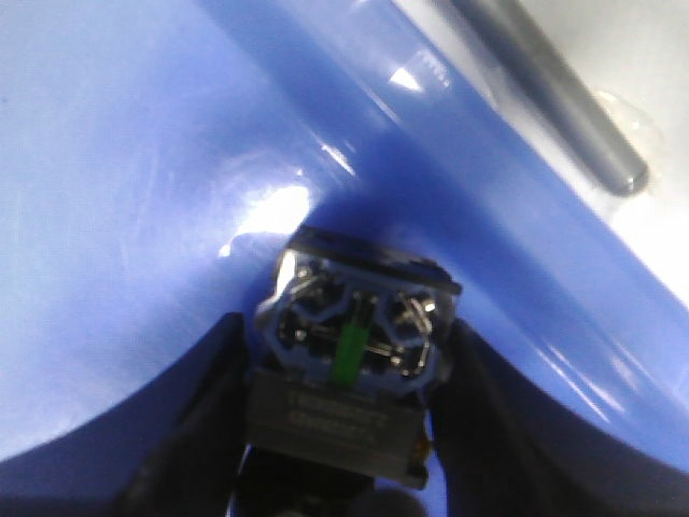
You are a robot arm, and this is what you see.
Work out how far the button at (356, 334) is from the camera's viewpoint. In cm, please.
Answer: Roughly 9cm from the viewpoint.
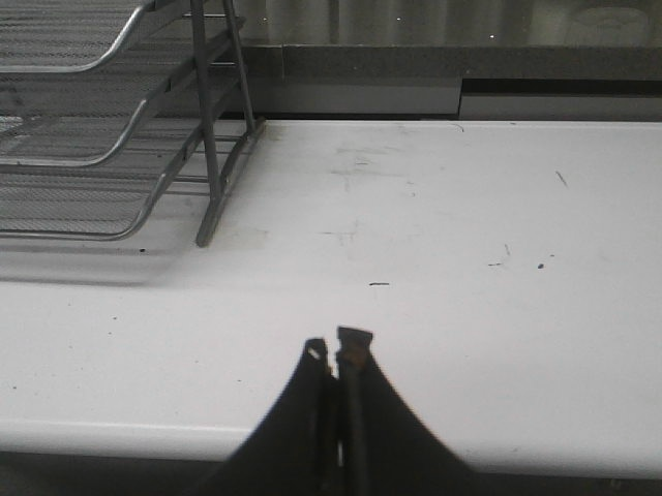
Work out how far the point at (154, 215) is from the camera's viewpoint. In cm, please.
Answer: Roughly 46cm from the viewpoint.
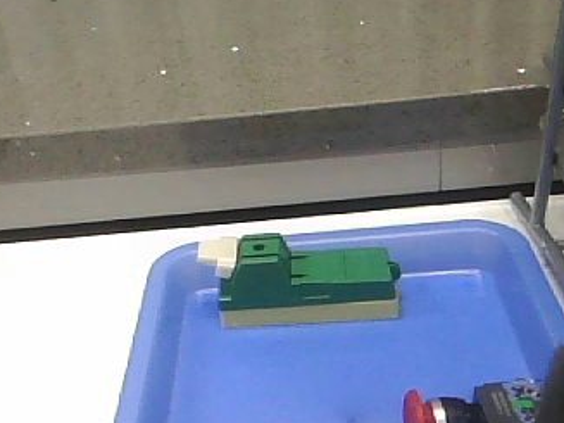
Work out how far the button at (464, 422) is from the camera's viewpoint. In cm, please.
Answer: Roughly 43cm from the viewpoint.
